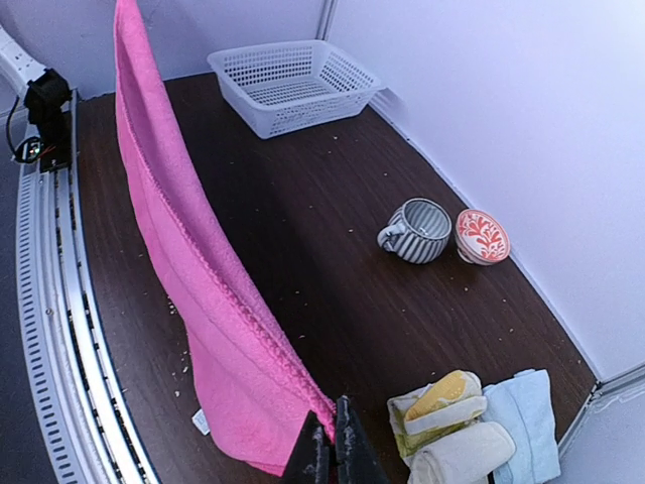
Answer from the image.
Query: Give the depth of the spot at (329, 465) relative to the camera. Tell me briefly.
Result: The camera is 0.065 m from the spot at (329, 465).
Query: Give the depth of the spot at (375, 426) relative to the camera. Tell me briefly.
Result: The camera is 0.389 m from the spot at (375, 426).
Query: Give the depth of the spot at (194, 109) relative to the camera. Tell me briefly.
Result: The camera is 0.676 m from the spot at (194, 109).
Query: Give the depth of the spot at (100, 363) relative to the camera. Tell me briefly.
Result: The camera is 0.352 m from the spot at (100, 363).
